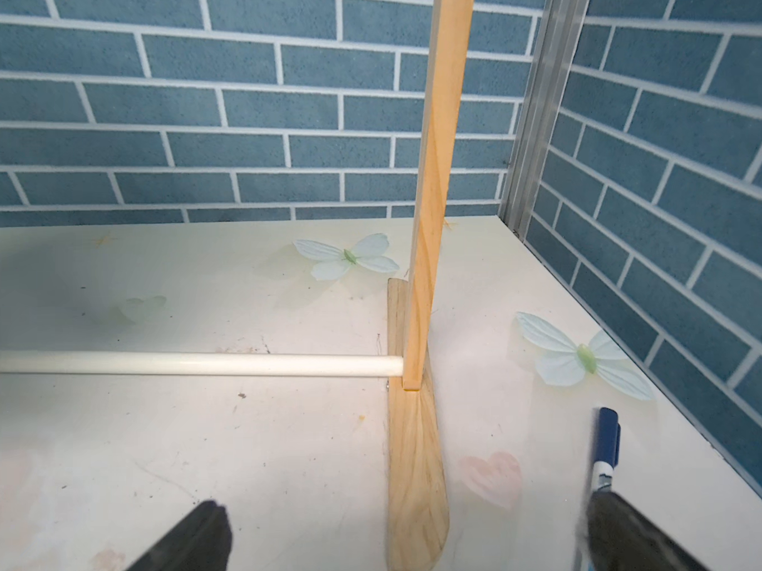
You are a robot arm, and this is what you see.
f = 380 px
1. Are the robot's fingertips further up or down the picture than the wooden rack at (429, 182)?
Down
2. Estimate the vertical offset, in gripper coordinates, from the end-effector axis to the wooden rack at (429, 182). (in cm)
Up 5.4 centimeters
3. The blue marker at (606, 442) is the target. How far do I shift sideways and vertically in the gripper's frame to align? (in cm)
Right 13.1 centimeters, down 9.7 centimeters
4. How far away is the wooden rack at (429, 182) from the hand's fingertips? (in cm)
About 13.0 centimeters
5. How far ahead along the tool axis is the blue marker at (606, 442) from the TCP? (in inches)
About 4.5 inches
